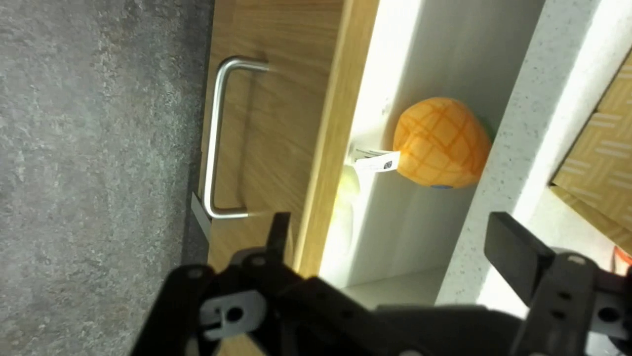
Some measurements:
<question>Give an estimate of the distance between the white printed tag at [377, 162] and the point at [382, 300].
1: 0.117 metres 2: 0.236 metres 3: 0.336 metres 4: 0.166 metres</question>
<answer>4</answer>
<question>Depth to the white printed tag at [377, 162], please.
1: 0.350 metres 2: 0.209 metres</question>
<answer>1</answer>
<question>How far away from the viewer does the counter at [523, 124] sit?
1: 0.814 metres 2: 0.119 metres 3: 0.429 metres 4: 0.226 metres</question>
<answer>4</answer>
